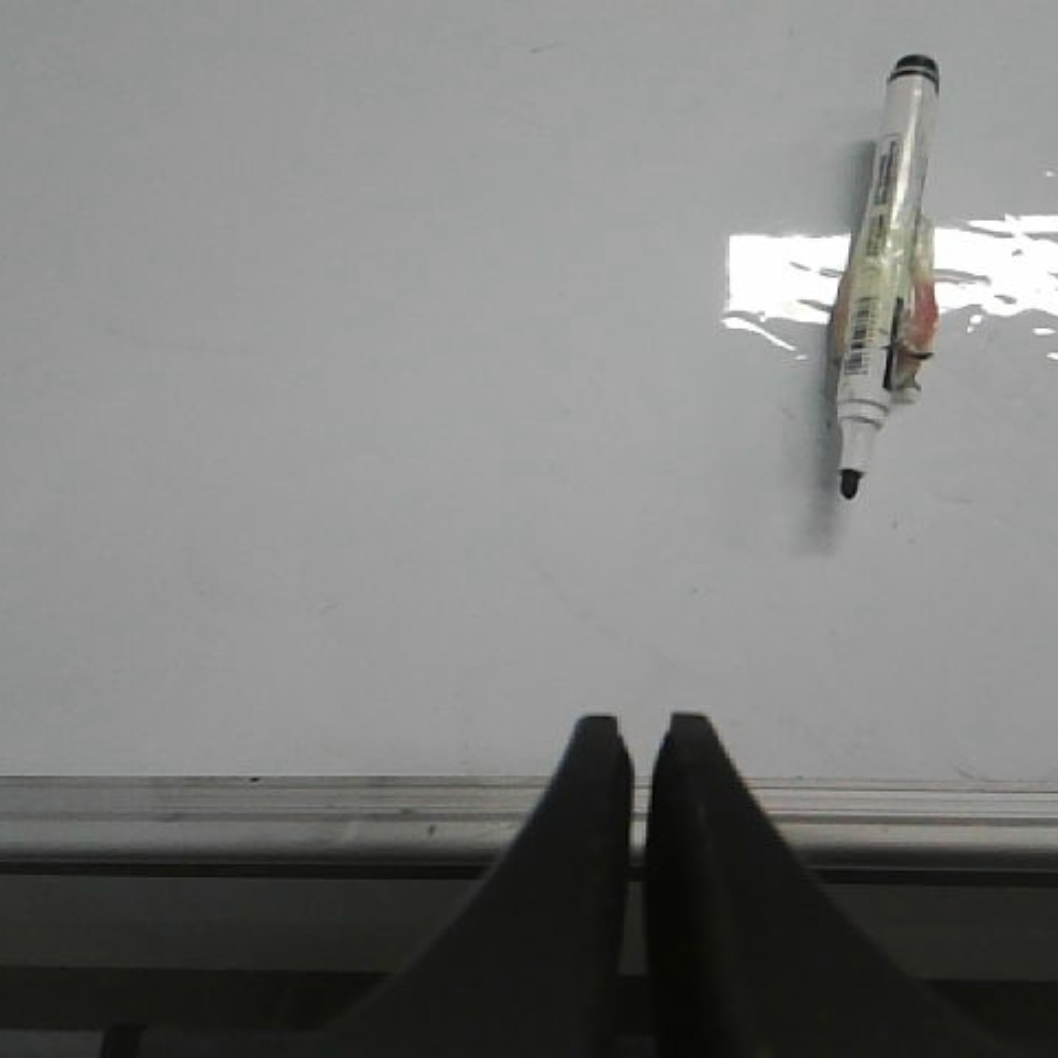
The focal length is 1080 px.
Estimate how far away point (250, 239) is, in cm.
33.6
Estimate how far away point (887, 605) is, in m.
0.299
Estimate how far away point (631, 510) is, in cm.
30.8
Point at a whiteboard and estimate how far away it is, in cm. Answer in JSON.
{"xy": [384, 435], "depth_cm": 31.5}
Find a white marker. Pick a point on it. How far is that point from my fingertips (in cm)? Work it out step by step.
Where the fingertips would meet: at (639, 794), depth ≈ 11.6 cm
White marker: at (873, 298), depth ≈ 30.0 cm
Ahead = object depth - fingertip depth = 30.0 - 11.6 = 18.4 cm
Right of the fingertips ≈ 6.4 cm
Down from the fingertips ≈ -8.4 cm
Straight-line distance = √(ahead² + right² + down²) = √(18.4² + 6.4² + (-8.4)²) = 21.2 cm
